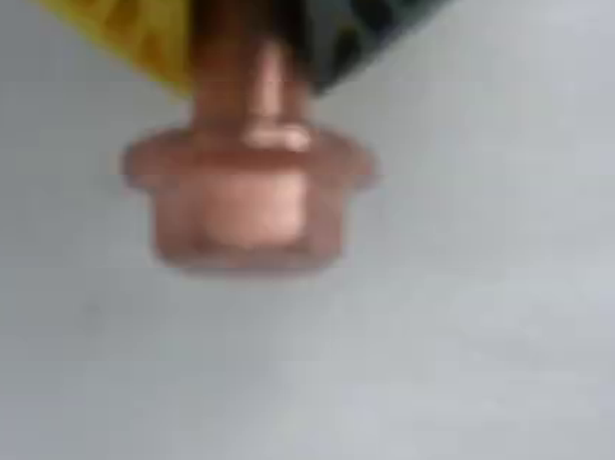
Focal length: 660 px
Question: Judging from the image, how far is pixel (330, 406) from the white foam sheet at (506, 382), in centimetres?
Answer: About 4 centimetres.

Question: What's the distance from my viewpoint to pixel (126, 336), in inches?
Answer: About 7 inches.

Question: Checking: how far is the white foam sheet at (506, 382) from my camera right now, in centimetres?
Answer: About 16 centimetres.

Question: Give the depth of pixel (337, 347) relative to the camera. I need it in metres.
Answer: About 0.16 metres.

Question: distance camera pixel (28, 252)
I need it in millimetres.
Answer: About 180 millimetres.

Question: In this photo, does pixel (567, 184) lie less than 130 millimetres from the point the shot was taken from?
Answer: No.

